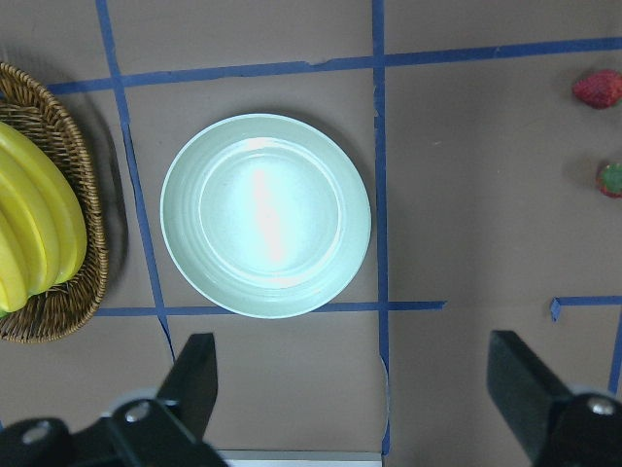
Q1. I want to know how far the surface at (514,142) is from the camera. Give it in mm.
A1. 406 millimetres

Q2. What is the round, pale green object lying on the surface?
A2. It is a plate.

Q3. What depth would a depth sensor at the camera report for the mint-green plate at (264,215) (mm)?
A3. 437 millimetres

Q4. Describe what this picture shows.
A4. A robot gripper's dark fingers are over a brown surface marked with blue tape lines, with a pale green plate, a woven basket of yellow bananas and two small red items that look like strawberries.

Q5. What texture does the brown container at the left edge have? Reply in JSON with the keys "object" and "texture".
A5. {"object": "brown container", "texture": "woven"}

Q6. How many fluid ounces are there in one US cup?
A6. There are 8 US fluid ounces in one US cup.

